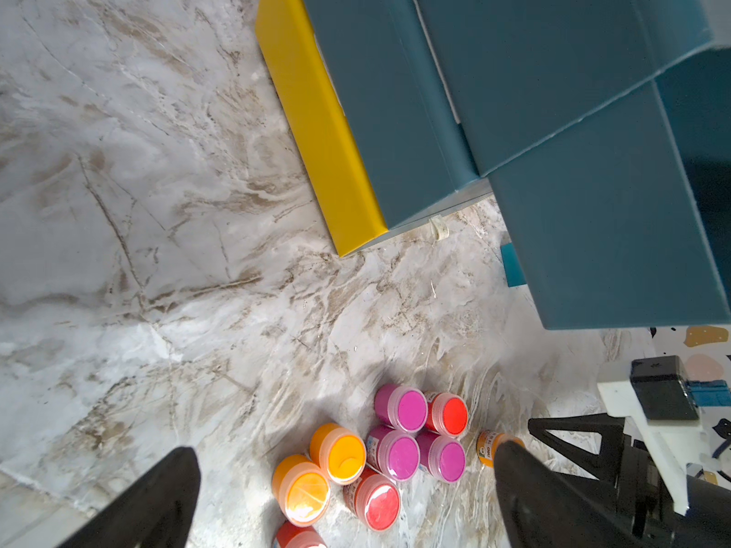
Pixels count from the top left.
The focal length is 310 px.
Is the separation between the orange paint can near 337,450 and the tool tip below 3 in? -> nope
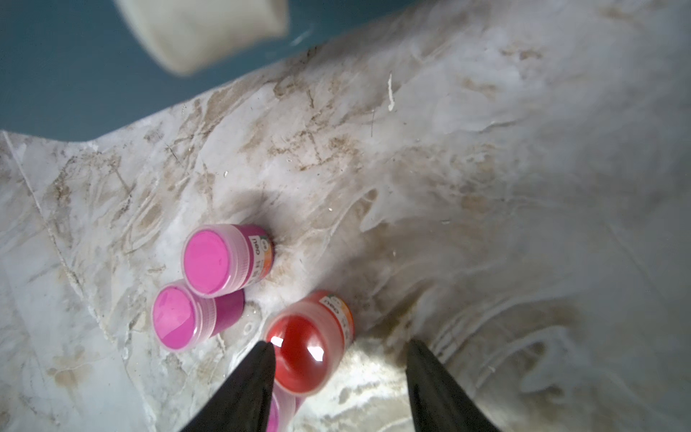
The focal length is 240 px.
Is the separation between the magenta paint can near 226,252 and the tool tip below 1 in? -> nope
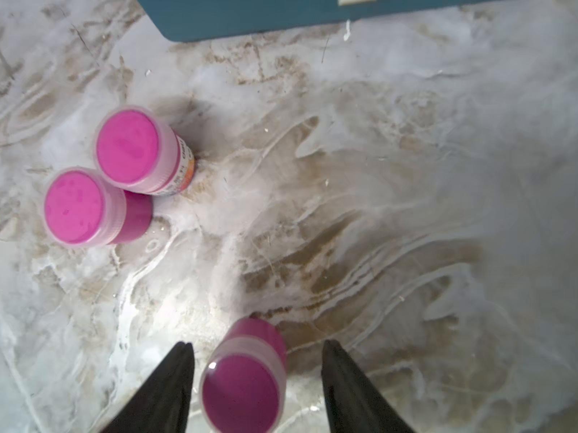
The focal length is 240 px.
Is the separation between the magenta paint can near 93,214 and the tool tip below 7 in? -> yep
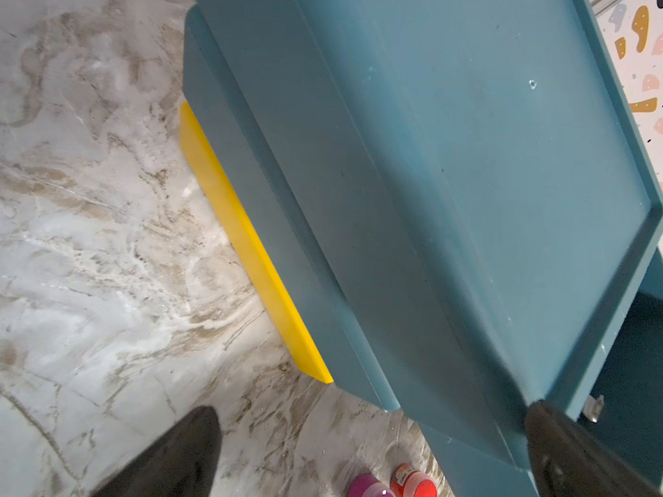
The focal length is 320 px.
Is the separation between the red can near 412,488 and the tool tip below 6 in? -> nope
